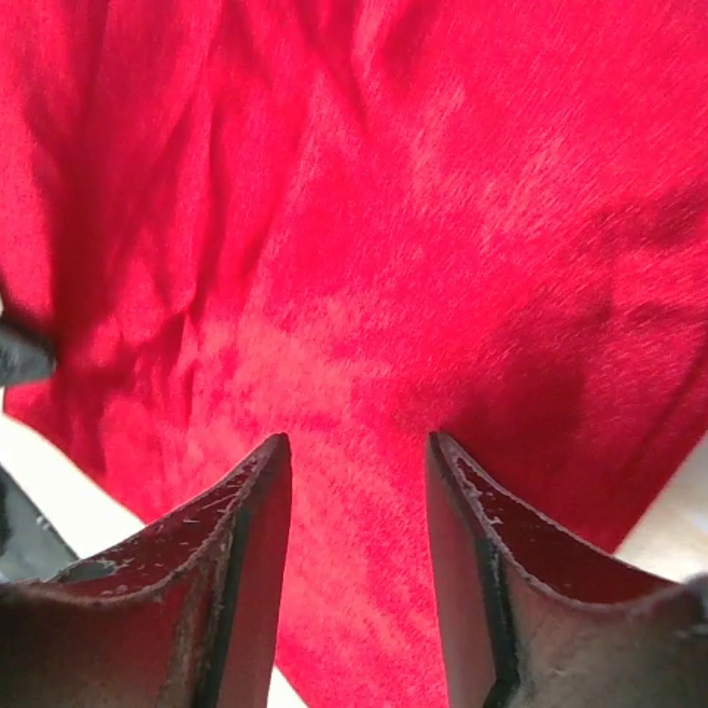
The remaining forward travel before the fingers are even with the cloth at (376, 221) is 35 mm.
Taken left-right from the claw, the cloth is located 4 mm right.
